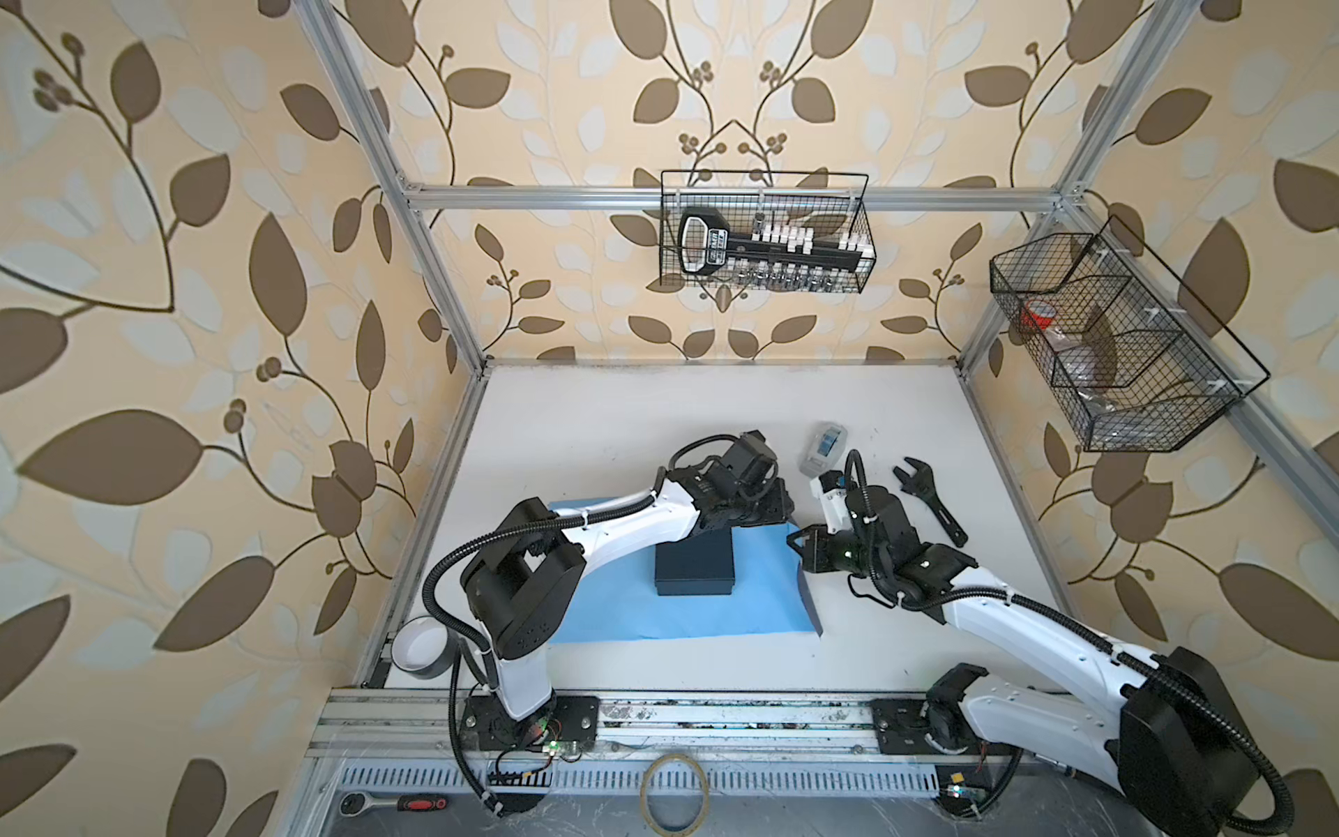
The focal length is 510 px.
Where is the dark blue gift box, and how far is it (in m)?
(705, 566), 0.842 m
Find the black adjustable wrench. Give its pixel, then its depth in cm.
(921, 483), 100.4 cm
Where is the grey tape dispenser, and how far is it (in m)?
(825, 441), 1.020 m
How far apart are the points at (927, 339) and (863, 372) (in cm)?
16.3
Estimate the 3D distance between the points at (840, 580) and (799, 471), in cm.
33.0
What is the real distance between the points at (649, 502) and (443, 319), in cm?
80.8
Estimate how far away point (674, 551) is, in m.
0.859
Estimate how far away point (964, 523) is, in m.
0.955
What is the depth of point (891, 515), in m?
0.637
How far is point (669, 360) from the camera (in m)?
1.252
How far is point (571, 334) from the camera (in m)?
1.199
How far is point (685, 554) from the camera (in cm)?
85.3
